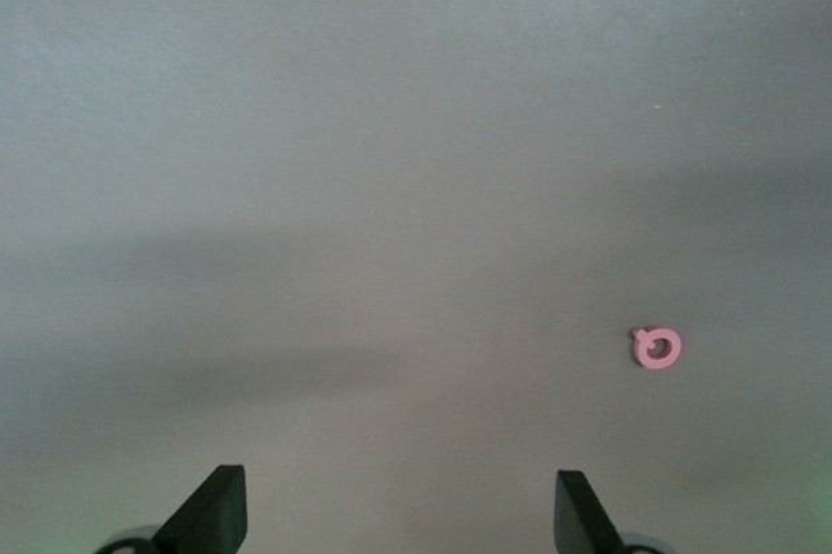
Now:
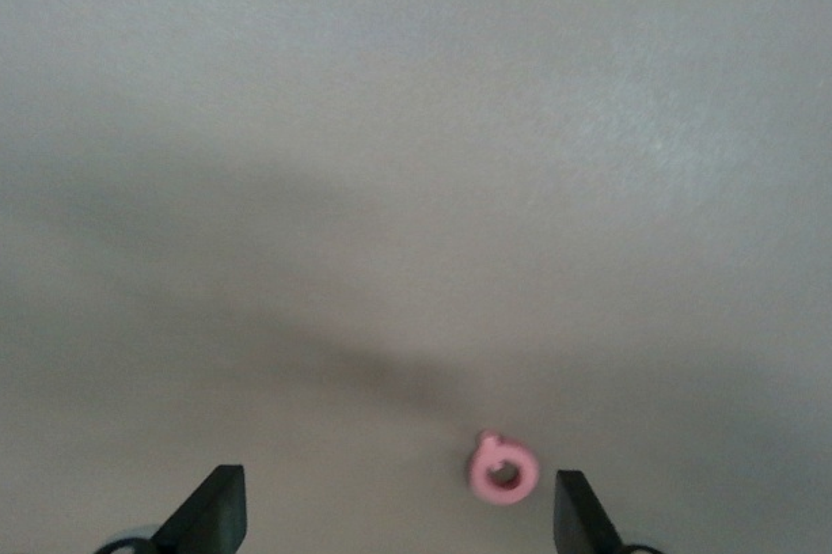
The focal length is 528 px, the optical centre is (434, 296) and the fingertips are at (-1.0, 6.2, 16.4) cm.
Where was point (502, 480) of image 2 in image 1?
[659, 352]
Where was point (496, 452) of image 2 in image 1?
[647, 338]
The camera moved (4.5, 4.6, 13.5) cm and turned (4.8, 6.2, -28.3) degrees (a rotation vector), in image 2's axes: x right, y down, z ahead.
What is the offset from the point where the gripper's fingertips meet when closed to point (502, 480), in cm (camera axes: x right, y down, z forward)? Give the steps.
Same point in image 1: (659, 352)
Lens distortion: small
Without the rotation = (659, 352) rotated by (-4.8, -6.2, 28.3) degrees = (538, 478)
Shift in x = 538 - 502 = 36 px
Pixels from centre = 538 - 434 = 104 px
Depth = (focal length * move right - pixels from centre * move ahead) / shift = (528 * 4.5 - 104 * 13.5) / 36 = (2376 - 1404) / 36 = 972 / 36 = 27.0 cm
Right of the camera = (x - centre x) * depth / focal length = (502 - 434) * 27.0 / 528 = 3.5 cm
Down from the camera = (y - centre y) * depth / focal length = (480 - 296) * 27.0 / 528 = 9.4 cm
Offset = (right, down, depth) - fingertips = (3.5, 9.4, 27.0) - (-1.0, 6.2, 16.4) = (4.5, 3.2, 10.6) cm
Between the fingers? no
